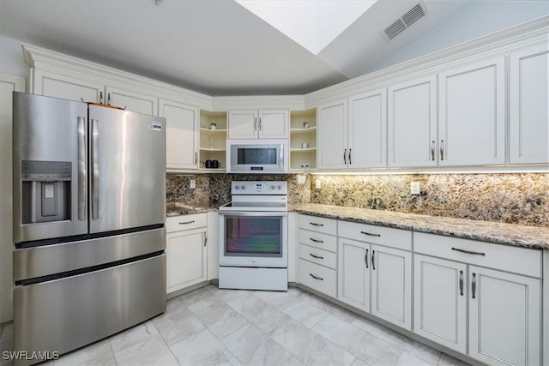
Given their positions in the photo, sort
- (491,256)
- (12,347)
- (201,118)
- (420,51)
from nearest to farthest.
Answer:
1. (491,256)
2. (12,347)
3. (420,51)
4. (201,118)

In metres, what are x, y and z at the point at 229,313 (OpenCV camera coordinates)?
(-0.43, 1.24, 2.17)

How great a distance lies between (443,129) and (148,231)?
2.65 m

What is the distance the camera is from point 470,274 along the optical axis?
4.95ft

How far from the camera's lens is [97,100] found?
6.90 ft

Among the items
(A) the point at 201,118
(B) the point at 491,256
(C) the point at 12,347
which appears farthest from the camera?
(A) the point at 201,118

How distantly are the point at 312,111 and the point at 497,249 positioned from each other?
7.38 feet

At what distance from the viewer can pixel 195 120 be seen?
2.81 meters

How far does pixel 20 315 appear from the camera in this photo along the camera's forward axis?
149 cm

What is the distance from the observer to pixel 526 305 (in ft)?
4.35

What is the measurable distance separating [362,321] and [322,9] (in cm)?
278

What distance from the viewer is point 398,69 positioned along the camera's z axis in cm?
208

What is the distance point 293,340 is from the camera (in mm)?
1800

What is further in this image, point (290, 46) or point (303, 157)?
point (303, 157)

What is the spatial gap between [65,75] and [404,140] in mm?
3012

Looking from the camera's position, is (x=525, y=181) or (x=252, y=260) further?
(x=252, y=260)

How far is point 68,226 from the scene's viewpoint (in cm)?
163

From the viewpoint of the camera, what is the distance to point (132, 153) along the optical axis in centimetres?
192

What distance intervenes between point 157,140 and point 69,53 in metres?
1.21

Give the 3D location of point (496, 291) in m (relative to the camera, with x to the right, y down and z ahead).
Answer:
(1.38, 0.68, 1.42)

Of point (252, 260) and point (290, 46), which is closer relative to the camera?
point (290, 46)

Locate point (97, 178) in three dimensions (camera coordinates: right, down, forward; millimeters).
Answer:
(-1342, -32, 1731)

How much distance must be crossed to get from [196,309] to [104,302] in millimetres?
785
